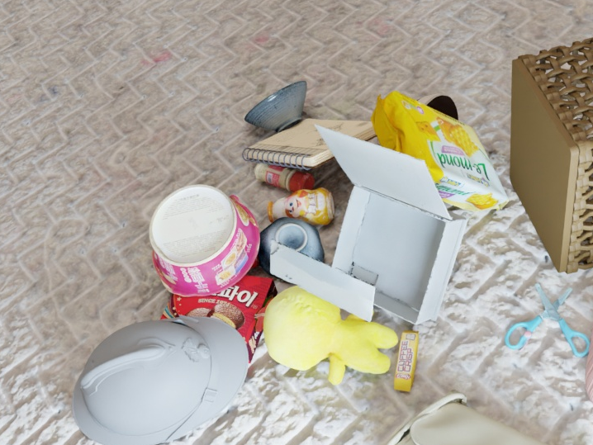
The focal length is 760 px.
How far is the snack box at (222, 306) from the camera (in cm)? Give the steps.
Edge pixels: (170, 295), (261, 335)
Actual size ≈ 15.3 cm
Apparent size = √((261 − 170)² + (335 − 295)²) = 99 px
Depth = focal length × actual size ÷ apparent size = 760 × 15.3 ÷ 99 = 117.5 cm
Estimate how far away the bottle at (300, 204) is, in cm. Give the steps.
Edge pixels: (267, 207), (334, 207)
Actual size ≈ 11.3 cm
Apparent size = 334 − 267 = 67 px
Depth = focal length × actual size ÷ apparent size = 760 × 11.3 ÷ 67 = 128.2 cm
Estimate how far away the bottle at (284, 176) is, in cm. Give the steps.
Edge pixels: (254, 173), (314, 184)
Actual size ≈ 10.7 cm
Apparent size = √((314 − 254)² + (184 − 173)²) = 61 px
Depth = focal length × actual size ÷ apparent size = 760 × 10.7 ÷ 61 = 133.3 cm
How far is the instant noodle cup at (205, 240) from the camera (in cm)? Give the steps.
Edge pixels: (204, 184), (204, 295)
Actual size ≈ 17.2 cm
Apparent size = 295 − 184 = 111 px
Depth = focal length × actual size ÷ apparent size = 760 × 17.2 ÷ 111 = 117.8 cm
